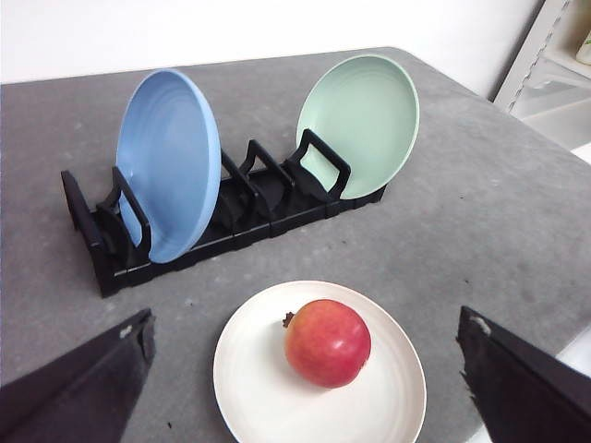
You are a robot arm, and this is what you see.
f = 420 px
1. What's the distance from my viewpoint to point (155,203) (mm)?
Around 496mm.
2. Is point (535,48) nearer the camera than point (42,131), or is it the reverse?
Point (42,131).
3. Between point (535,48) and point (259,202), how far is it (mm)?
Around 1475mm.
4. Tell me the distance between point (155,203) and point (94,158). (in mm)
Around 170mm.
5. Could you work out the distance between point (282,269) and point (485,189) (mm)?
Around 418mm.
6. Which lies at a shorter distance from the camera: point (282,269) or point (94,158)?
Point (282,269).
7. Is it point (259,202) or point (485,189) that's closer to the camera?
Point (259,202).
